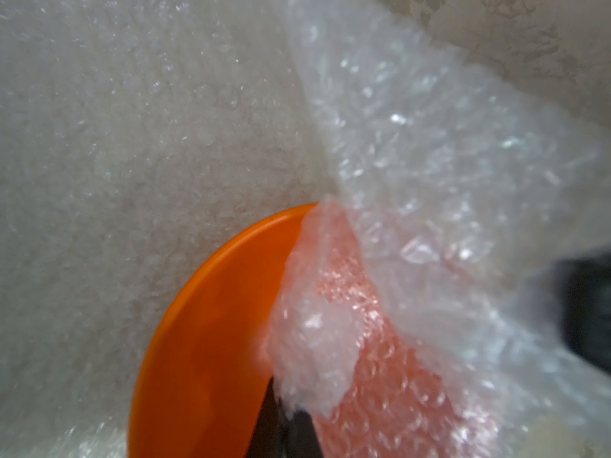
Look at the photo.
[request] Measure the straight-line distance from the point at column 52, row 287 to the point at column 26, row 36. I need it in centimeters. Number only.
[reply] 9.8
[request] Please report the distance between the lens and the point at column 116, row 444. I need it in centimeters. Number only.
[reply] 10.6
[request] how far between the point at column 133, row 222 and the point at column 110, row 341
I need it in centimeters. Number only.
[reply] 4.9
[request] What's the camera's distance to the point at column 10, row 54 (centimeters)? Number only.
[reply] 9.4
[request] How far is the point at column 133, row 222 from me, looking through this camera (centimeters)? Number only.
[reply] 10.8
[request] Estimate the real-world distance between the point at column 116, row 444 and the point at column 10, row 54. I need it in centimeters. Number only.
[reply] 15.8
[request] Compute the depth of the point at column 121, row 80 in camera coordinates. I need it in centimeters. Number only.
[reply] 10.6
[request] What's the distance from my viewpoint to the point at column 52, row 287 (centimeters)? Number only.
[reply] 9.9
